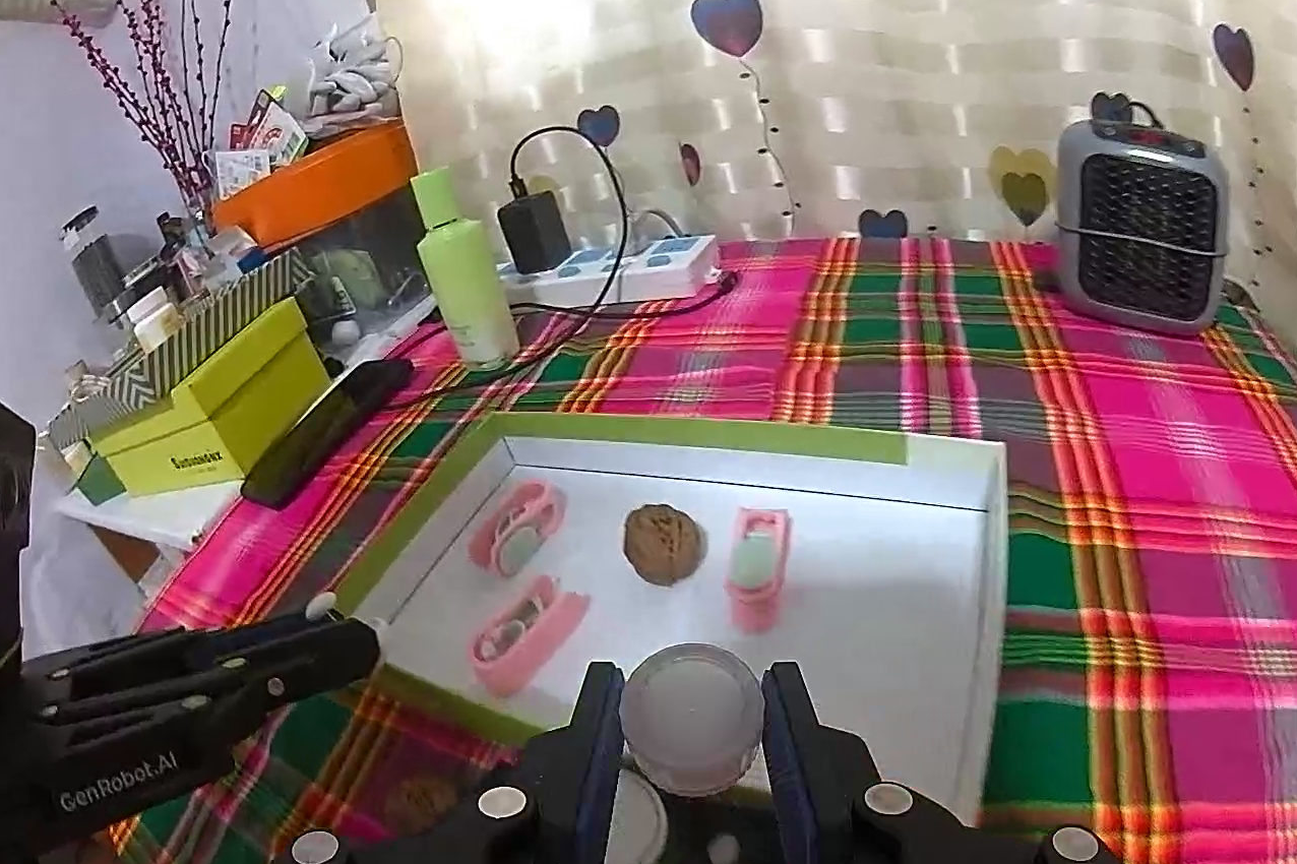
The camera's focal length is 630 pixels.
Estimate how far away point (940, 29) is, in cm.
36.5
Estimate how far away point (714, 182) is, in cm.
52.2
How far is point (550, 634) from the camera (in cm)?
22.5
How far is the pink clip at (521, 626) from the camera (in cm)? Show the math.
Actual span ≈ 2.5 cm
Opposite edges: (504, 609), (551, 656)
Span in the image = sqrt((551 - 504)^2 + (656 - 609)^2) = 66 px
Distance = focal length * actual span / span in the image = 630 * 2.5 / 66 = 23.9 cm
